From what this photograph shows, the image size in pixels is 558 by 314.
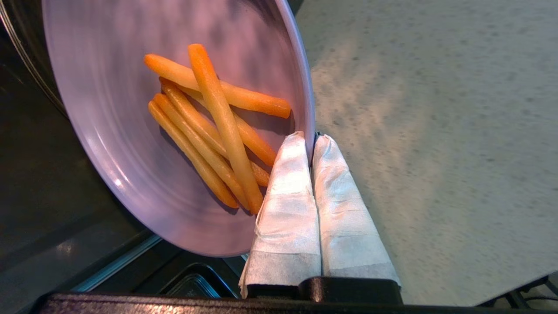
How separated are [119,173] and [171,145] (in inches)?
1.70

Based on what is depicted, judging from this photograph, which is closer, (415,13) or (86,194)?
(415,13)

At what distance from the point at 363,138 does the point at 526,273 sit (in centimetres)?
14.8

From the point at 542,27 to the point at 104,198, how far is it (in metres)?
0.32

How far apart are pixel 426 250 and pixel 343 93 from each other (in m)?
0.14

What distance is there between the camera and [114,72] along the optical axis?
0.661 ft

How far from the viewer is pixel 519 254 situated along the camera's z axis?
0.20 meters

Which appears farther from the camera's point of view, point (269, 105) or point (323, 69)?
point (323, 69)

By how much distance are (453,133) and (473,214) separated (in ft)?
0.20

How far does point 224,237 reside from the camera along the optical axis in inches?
7.52

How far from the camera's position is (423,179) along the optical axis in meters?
0.20

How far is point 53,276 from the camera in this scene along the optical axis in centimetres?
20.7

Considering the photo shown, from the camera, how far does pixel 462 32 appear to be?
164 mm

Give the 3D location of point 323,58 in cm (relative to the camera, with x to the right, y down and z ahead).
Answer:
(3.1, -7.4, 20.8)

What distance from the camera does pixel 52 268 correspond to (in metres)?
0.21

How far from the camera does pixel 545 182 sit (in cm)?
17.4

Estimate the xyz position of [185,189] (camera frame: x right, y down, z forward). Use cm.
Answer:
(-7.3, 2.4, 21.7)

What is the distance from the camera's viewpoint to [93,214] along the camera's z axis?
237 mm

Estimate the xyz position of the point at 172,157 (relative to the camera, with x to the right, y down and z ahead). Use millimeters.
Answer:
(-84, -1, 219)
